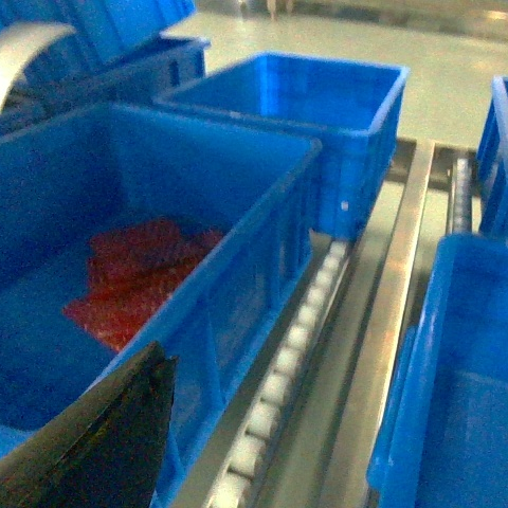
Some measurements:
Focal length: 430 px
The gripper should point straight at the roller track at pixel <285, 361>. How far must it move in each in-plane direction?
[A] 39 mm to the right, 247 mm up
[B] 39 mm to the left, 247 mm down
[C] 39 mm to the left, 247 mm up
[D] 39 mm to the right, 247 mm down
B
How far ahead along the tool axis is the roller track at pixel <285, 361> from the TCP?
[A] 24 mm
[B] 54 mm
[C] 259 mm
[D] 118 mm
C
